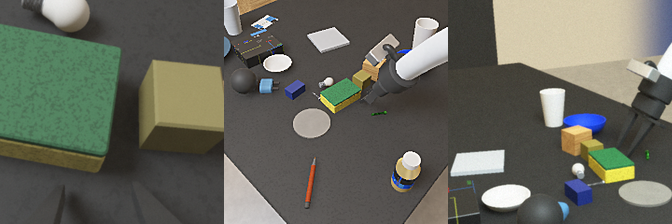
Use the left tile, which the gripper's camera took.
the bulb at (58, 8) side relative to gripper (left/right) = Left
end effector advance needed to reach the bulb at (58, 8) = 3.9 centimeters
